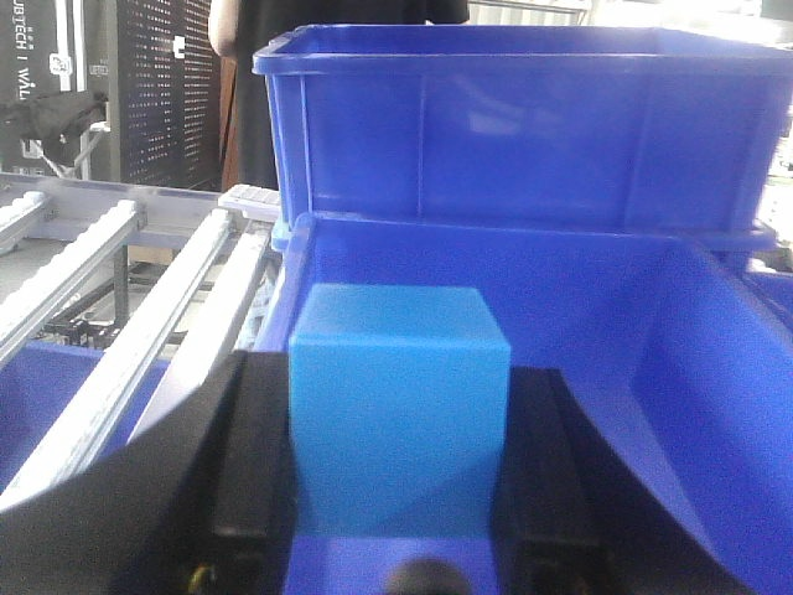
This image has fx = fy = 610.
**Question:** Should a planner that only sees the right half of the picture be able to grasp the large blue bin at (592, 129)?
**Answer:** Yes

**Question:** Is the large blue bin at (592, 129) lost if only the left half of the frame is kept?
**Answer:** Yes

